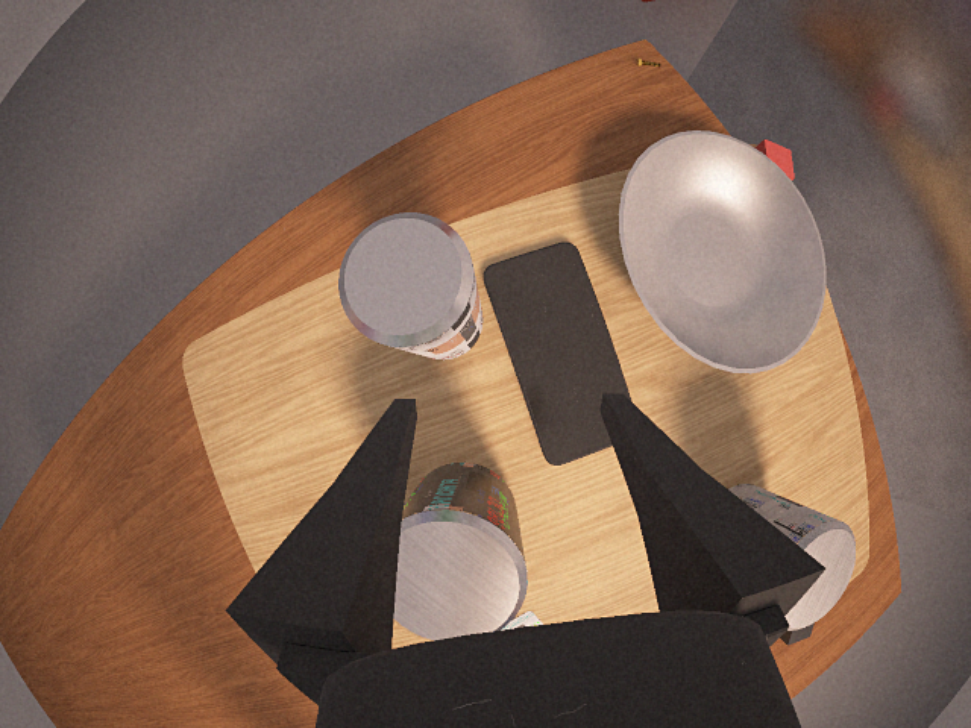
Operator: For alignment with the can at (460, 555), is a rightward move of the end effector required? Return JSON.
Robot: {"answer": false}
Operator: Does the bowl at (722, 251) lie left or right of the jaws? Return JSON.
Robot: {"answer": "right"}
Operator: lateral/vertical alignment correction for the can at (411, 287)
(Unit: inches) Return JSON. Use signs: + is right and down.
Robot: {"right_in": -1.3, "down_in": -1.2}
